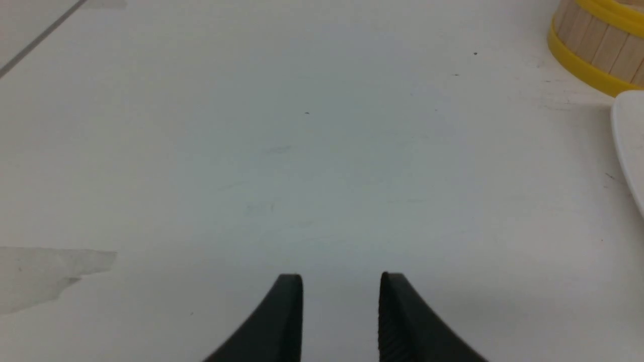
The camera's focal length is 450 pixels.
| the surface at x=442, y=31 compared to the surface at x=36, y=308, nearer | the surface at x=36, y=308 |
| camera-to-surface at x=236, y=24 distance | 47.3 cm |
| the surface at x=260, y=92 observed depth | 38.1 cm |
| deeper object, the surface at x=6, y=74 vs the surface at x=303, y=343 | the surface at x=6, y=74 |
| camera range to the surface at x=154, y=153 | 32.3 cm |
